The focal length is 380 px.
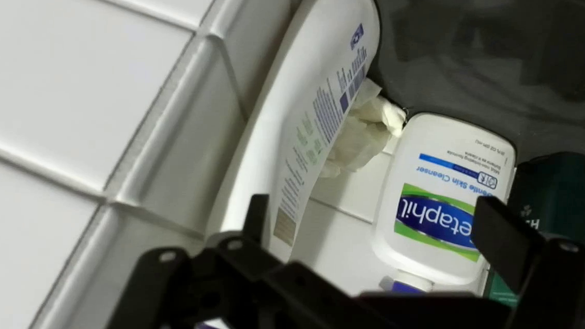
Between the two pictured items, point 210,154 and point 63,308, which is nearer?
point 63,308

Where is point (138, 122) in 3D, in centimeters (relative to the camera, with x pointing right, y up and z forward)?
(-5.5, 1.5, 13.7)

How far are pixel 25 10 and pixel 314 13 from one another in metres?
0.135

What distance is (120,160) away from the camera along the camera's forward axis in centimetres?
13.3

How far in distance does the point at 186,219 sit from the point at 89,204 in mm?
60

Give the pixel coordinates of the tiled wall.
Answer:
[70, 81]

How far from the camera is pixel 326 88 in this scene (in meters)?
0.229

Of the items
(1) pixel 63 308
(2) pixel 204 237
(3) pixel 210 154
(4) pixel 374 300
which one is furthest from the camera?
(2) pixel 204 237

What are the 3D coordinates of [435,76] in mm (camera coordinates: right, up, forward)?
(106, 65, 277)

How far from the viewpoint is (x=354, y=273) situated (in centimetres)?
33.8

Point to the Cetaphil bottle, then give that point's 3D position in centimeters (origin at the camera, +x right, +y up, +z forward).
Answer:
[440, 201], at (11.7, -2.9, 29.6)

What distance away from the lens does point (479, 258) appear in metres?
0.288

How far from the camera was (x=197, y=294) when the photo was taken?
4.39 inches

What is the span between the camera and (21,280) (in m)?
0.121

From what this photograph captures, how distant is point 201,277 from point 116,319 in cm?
2.9

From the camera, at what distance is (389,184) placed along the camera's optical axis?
313 mm

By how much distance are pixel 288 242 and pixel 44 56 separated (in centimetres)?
14.8

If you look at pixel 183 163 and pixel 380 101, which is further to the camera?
pixel 380 101

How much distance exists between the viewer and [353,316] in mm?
77
